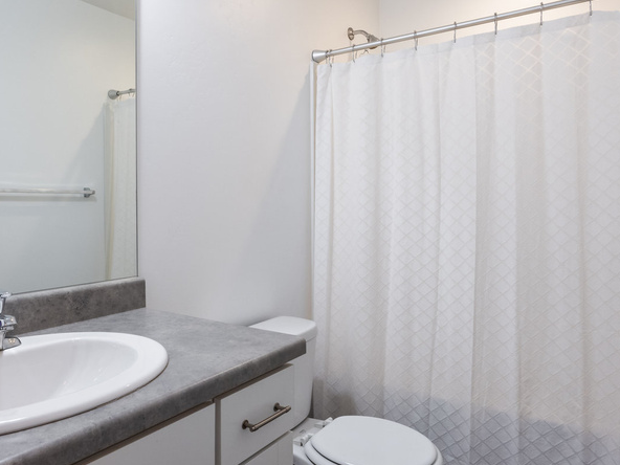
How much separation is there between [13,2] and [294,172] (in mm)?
1319

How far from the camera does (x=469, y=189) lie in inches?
78.1

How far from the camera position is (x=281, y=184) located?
7.01 ft

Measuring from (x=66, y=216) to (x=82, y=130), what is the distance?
0.77ft

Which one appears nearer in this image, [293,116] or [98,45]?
[98,45]

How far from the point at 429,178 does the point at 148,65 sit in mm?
1172

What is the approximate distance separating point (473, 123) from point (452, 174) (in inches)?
8.2

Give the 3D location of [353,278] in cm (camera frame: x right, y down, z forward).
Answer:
(18, 19, 223)

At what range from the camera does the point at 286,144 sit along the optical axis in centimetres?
217

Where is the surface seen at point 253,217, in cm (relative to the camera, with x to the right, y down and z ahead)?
(-22, -6, 196)

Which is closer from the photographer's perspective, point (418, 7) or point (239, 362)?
point (239, 362)

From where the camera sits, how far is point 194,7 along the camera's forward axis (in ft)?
5.28

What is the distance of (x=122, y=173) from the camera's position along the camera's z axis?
1.39m

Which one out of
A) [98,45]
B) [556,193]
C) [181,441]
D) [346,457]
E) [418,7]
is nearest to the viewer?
[181,441]

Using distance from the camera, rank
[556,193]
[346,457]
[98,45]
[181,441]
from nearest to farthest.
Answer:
[181,441], [98,45], [346,457], [556,193]

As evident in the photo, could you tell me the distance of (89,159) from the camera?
1316mm

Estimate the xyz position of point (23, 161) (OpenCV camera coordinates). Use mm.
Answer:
(-696, -172, 1162)

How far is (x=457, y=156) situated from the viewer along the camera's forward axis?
2000 mm

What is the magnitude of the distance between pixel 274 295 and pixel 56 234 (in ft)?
3.42

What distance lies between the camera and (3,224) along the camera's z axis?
3.70 ft

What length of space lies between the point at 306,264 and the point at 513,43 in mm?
1246

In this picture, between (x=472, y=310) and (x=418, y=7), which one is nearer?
(x=472, y=310)

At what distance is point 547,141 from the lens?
73.4 inches
